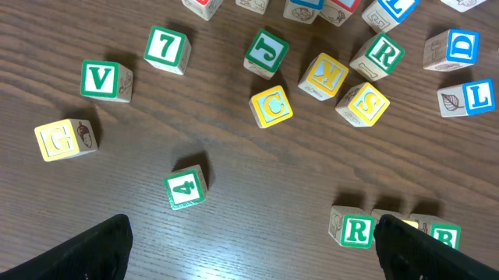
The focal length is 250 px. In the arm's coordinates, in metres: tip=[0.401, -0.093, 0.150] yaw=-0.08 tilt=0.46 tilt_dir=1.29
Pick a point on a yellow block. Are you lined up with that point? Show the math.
Yellow block: at (269, 103)
Going straight down, the gripper lands at: (234, 173)
Gap right in the picture ~ 0.029 m
Gap up in the picture ~ 0.066 m
Picture right, in the arm's axes = (cos(yaw), sin(yaw)) = (cos(-0.08), sin(-0.08)) = (0.997, -0.080)
Picture up, in the arm's axes = (-sin(yaw), cos(yaw)) = (0.080, 0.997)
Move = gap right * picture right + gap up * picture up = 0.029 * (0.997, -0.080) + 0.066 * (0.080, 0.997) = (0.034, 0.063) m
Goal = tip + move = (0.401, -0.093) + (0.034, 0.063) = (0.435, -0.030) m
Length of the move = sqrt(0.034**2 + 0.063**2) = 0.072 m
Lined up (within 0.02 m)? 0.072 >= 0.02, so no
